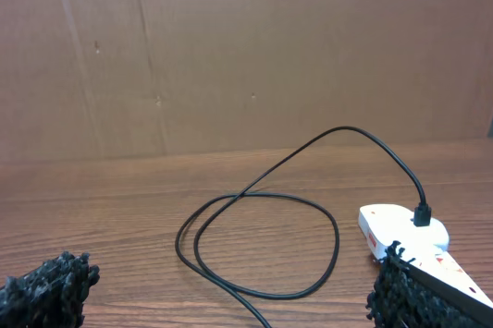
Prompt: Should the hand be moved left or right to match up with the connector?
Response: Right.

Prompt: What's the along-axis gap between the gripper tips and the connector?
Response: 0.172 m.

